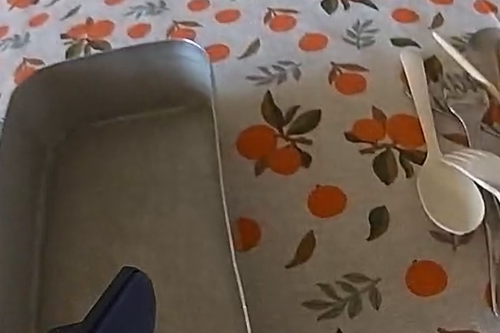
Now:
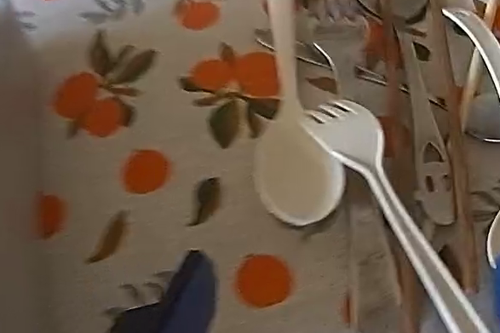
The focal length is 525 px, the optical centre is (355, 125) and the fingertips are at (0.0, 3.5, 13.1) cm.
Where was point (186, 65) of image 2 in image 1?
[346, 122]
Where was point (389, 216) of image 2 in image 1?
out of view
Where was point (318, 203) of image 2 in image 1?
[469, 221]
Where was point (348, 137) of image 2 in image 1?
[486, 173]
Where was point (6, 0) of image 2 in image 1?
[205, 63]
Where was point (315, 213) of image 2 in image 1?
[467, 227]
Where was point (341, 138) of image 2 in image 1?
[481, 173]
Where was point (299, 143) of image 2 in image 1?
[450, 177]
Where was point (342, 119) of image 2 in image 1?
[478, 161]
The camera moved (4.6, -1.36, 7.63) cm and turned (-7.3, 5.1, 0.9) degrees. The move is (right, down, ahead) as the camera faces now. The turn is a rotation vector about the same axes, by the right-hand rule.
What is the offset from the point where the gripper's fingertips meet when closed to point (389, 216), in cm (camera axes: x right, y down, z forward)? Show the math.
In image 1: out of view, so can't triangulate
Estimated depth: about 18.4 cm
Right of the camera = (x - centre x) * depth / focal length = (389 - 355) * 18.4 / 525 = 1.2 cm
Down from the camera = (y - centre y) * depth / focal length = (216 - 125) * 18.4 / 525 = 3.2 cm
Offset = (right, down, depth) - fingertips = (1.2, 3.2, 18.4) - (0.0, 3.5, 13.1) = (1.2, -0.3, 5.3) cm
Between the fingers? no
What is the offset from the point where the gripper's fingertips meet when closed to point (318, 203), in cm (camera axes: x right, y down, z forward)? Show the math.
In image 1: (469, 221)
Lens distortion: small
Corrected for the turn = (469, 221) rotated by (7.3, -5.1, -0.9) degrees = (420, 151)
Parallax in x = 420 - 318 = 102 px
Pixels from centre = 420 - 355 = 65 px
Depth = (focal length * move right - pixels from centre * move ahead) / parallax = (525 * 4.6 - 65 * 7.63) / 102 = (2415 - 495.95) / 102 = 1919.05 / 102 = 18.8 cm
Right of the camera = (x - centre x) * depth / focal length = (318 - 355) * 18.8 / 525 = -1.3 cm
Down from the camera = (y - centre y) * depth / focal length = (203 - 125) * 18.8 / 525 = 2.8 cm
Offset = (right, down, depth) - fingertips = (-1.3, 2.8, 18.8) - (0.0, 3.5, 13.1) = (-1.3, -0.7, 5.7) cm
Between the fingers? no
